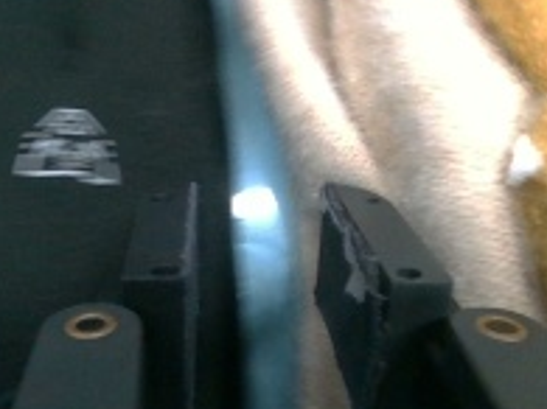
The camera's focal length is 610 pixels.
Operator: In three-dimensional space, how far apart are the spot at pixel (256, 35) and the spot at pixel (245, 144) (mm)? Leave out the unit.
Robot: 21
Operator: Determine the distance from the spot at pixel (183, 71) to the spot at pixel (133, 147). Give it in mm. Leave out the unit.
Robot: 18
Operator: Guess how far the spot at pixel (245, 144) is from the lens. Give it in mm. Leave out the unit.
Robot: 122
